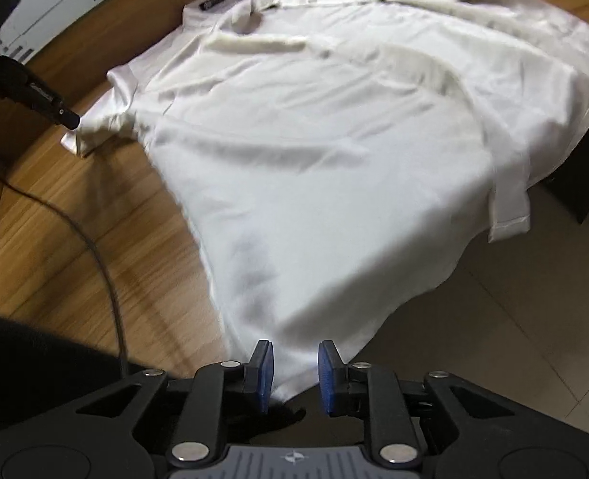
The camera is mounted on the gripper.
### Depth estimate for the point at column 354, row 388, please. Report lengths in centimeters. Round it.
about 9 cm

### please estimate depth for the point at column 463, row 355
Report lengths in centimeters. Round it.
about 81 cm

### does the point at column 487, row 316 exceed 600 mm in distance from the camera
yes

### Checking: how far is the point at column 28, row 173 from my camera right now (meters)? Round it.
about 0.46 m

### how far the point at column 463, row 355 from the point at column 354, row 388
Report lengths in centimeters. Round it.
about 88 cm

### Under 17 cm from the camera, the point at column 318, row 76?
no

